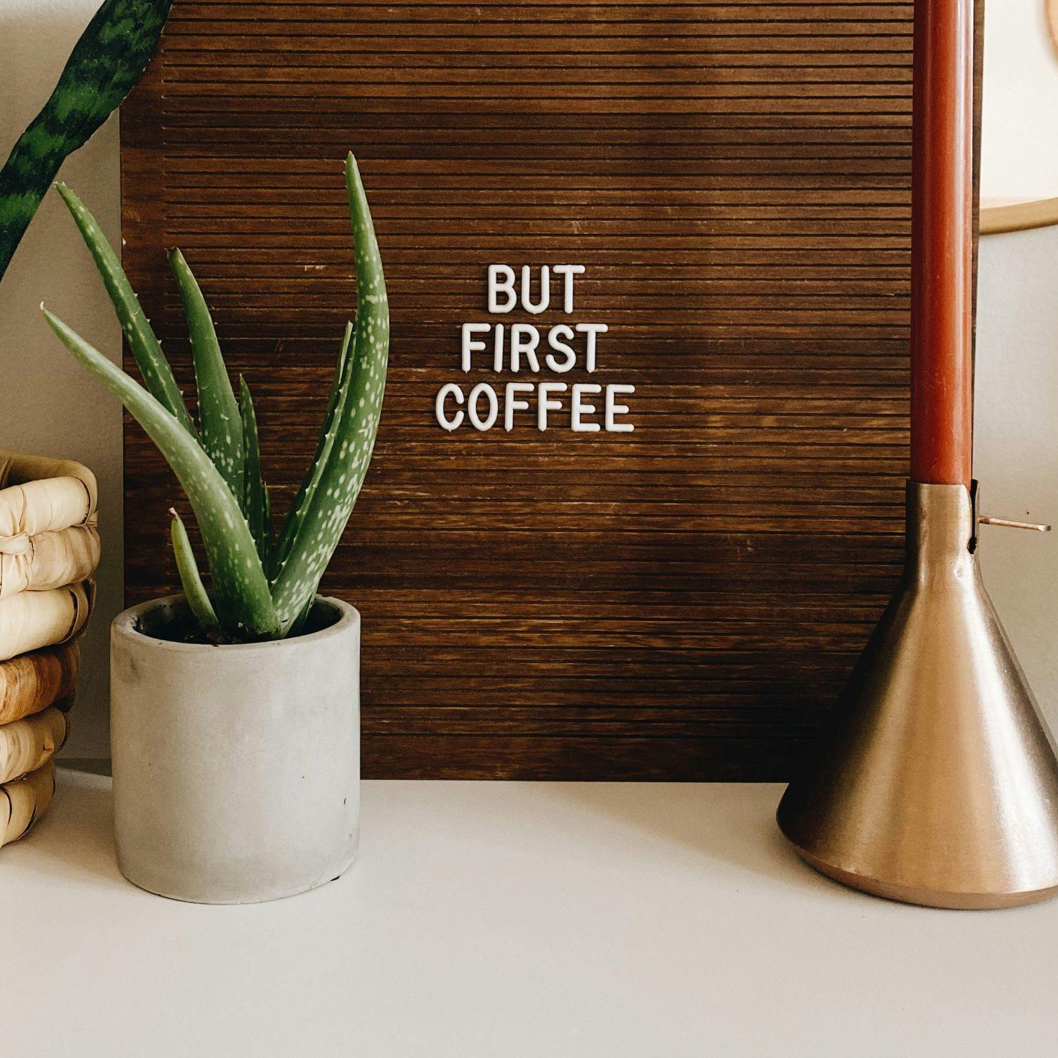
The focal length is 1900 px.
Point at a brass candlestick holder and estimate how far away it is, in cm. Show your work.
Pixel: (940, 746)
Endpoints: (928, 485), (949, 906)
Span in pixels = sqrt((949 - 928)^2 + (906 - 485)^2) = 422 px
Real span ≈ 14.7 cm
Distance = focal length * real span / span in pixels = 1900 * 14.7 / 422 = 66.2 cm
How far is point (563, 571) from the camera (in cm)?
77.0
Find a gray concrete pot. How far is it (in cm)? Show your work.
Pixel: (234, 756)
Endpoints: (234, 646), (237, 901)
Span in pixels = sqrt((237 - 234)^2 + (901 - 646)^2) = 255 px
Real span ≈ 8.9 cm
Distance = focal length * real span / span in pixels = 1900 * 8.9 / 255 = 66.3 cm
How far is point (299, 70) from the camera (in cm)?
76.7
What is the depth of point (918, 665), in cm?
67.1
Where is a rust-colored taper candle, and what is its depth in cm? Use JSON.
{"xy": [940, 178], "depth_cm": 67.7}
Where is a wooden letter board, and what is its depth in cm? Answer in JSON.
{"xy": [685, 282], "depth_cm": 76.7}
